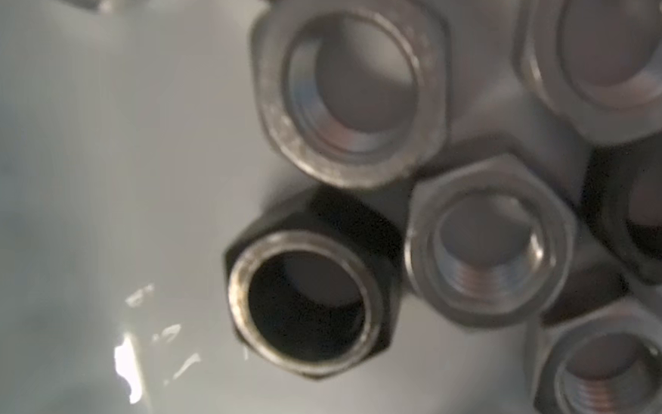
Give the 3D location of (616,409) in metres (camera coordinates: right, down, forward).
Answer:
(0.048, 0.032, 0.075)

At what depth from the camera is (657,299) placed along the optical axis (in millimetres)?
71

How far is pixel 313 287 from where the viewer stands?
0.084 meters

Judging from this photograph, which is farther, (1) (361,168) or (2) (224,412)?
(2) (224,412)

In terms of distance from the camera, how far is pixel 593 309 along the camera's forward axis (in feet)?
0.232

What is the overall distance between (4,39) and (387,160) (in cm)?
5.1

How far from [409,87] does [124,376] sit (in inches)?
2.76

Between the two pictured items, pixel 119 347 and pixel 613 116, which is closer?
pixel 613 116

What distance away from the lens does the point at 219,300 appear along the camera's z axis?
0.292 ft

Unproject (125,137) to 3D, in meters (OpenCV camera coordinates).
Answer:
(-0.027, -0.008, 0.081)

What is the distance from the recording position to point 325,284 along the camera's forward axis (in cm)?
8.4

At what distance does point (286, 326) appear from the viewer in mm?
80

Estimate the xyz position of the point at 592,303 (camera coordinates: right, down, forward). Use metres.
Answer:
(0.041, 0.014, 0.072)

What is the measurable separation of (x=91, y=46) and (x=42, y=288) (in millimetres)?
37

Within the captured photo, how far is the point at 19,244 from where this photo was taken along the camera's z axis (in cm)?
8.8

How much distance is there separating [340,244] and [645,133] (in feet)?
0.143

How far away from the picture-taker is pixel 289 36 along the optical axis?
69 mm

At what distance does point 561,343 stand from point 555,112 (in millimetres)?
33

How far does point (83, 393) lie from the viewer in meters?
0.099

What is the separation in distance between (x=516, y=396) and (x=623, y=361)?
0.020 metres
